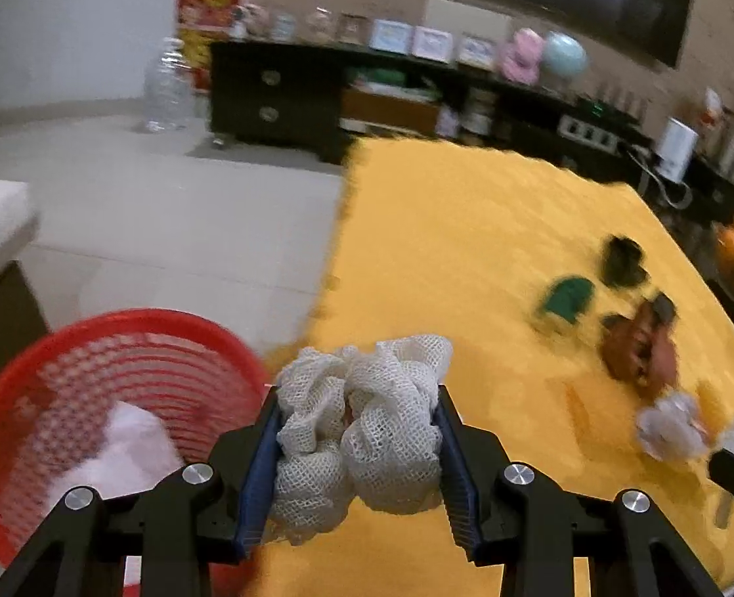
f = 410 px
the spot at pixel x=394, y=469 camera depth = 8.8 centimetres.
lens-to-spot at pixel x=18, y=166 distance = 125.1 centimetres.
the spot at pixel x=239, y=490 camera distance = 7.3 centimetres.
further back: the spot at pixel x=272, y=99 or the spot at pixel x=62, y=435 = The spot at pixel x=272, y=99.
